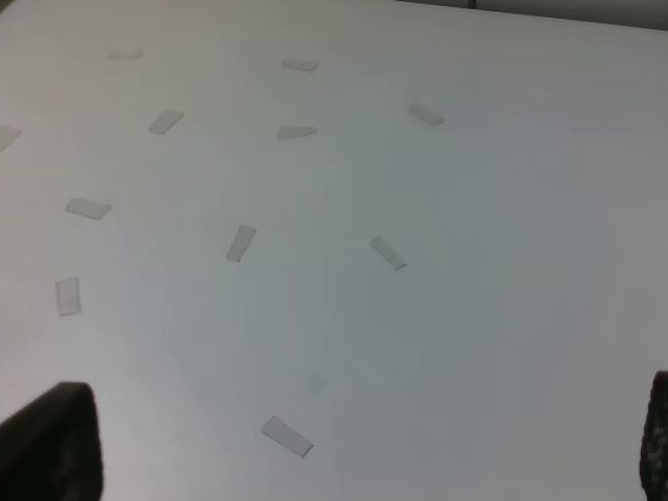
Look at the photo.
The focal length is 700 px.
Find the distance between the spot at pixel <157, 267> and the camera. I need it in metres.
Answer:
Roughly 0.496 m from the viewpoint.
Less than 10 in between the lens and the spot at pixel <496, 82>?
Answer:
nope
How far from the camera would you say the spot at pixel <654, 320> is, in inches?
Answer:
The camera is 17.3 in from the spot at pixel <654, 320>.
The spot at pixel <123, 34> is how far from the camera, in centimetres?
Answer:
69.5 cm from the camera.
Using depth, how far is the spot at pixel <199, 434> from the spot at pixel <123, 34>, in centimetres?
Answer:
Roughly 44.4 cm.
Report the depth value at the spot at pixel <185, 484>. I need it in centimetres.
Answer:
The spot at pixel <185, 484> sits about 39.3 cm away.
